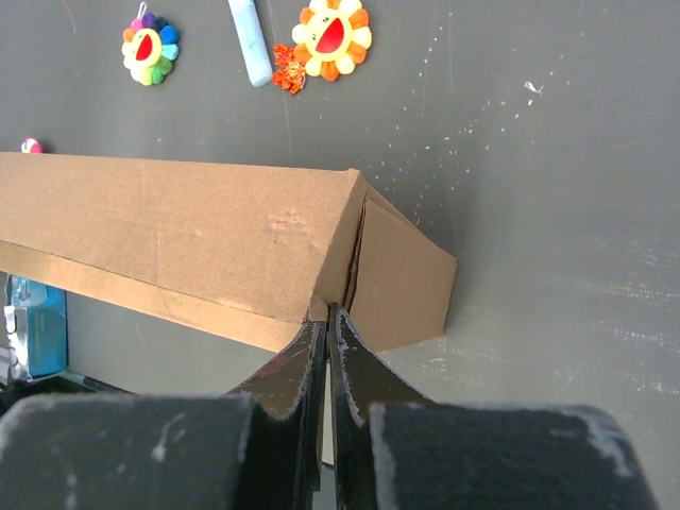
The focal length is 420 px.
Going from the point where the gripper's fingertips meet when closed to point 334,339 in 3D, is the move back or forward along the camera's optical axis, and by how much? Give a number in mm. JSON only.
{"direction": "back", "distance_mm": 36}

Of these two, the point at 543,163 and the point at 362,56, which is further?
the point at 362,56

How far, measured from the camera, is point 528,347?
0.288 m

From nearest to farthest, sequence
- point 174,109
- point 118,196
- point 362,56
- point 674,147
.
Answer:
point 118,196 < point 674,147 < point 362,56 < point 174,109

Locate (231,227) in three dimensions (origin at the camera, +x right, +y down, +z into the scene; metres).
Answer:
(-0.039, -0.011, 0.150)

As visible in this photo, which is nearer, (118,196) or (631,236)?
(118,196)

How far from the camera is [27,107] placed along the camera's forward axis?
22.46 inches

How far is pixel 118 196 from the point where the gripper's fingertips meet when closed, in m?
0.110

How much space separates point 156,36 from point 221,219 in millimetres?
386

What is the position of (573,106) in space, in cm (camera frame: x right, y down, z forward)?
(15.7, -10.2, 27.7)

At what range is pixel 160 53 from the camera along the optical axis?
1.432ft

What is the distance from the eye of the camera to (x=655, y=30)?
0.257 metres

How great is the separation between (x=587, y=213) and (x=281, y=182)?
0.220 metres

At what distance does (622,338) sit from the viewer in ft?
0.864

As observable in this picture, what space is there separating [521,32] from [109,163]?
28.1cm

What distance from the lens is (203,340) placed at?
0.422 metres

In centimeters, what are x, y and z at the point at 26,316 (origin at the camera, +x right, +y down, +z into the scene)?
(-37.5, 6.9, 49.1)

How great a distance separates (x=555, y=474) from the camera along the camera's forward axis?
3.0 cm

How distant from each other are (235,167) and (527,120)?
0.724 ft

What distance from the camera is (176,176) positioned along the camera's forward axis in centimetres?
17.5

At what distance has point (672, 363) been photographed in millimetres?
252

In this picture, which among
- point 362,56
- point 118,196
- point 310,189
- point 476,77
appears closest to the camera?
point 310,189

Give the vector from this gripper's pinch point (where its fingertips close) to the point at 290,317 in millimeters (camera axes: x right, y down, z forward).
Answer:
(-11, -3, -24)

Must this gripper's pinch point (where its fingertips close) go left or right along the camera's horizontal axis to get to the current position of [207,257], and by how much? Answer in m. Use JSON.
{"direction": "left", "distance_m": 0.043}

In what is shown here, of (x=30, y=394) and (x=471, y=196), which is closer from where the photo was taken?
(x=471, y=196)

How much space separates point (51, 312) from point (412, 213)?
1.528 ft

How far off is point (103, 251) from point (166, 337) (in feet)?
1.014
